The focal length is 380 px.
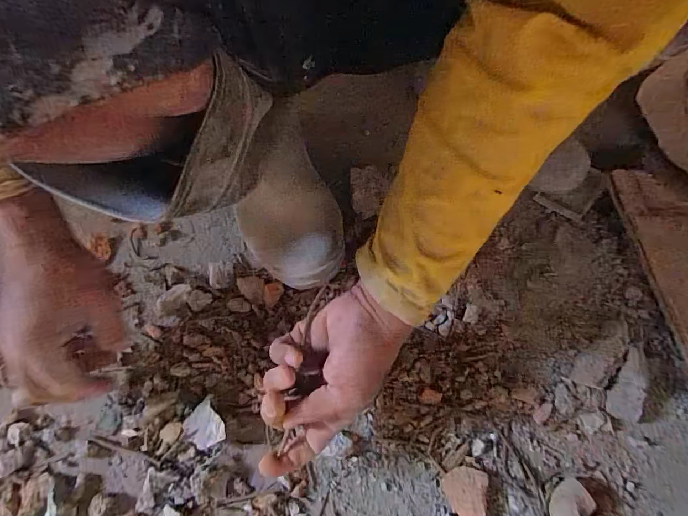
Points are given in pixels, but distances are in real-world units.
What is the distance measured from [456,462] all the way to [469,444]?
2.0 centimetres

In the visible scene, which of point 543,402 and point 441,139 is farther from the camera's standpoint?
point 543,402

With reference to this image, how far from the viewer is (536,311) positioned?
408mm

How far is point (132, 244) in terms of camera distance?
443 millimetres

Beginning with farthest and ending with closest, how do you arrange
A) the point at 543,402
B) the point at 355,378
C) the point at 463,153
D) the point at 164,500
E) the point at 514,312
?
the point at 514,312 → the point at 543,402 → the point at 164,500 → the point at 355,378 → the point at 463,153

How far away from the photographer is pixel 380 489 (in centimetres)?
34.4

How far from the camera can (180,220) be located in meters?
0.455

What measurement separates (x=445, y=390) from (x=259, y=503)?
0.196 metres

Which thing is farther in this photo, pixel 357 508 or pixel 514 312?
pixel 514 312

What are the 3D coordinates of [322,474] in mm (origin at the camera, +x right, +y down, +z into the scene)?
(-20, 200, 348)

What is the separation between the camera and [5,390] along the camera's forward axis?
0.364 metres

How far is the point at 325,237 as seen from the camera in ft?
1.250

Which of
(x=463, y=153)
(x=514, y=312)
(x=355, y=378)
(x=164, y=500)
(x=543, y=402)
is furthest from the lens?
(x=514, y=312)

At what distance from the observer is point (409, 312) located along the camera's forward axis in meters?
0.278

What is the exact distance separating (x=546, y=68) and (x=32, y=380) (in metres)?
0.413

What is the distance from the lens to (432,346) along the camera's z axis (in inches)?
15.21

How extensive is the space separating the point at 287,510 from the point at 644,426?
346 mm

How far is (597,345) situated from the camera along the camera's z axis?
0.377 metres

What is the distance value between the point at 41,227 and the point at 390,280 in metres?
0.254

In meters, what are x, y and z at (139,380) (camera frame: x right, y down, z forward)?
(-0.200, 0.120, 0.374)

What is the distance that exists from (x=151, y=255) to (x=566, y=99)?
16.48 inches

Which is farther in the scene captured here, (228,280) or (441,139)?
(228,280)

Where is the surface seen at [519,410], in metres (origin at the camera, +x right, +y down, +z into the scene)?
(0.168, 0.146, 0.363)
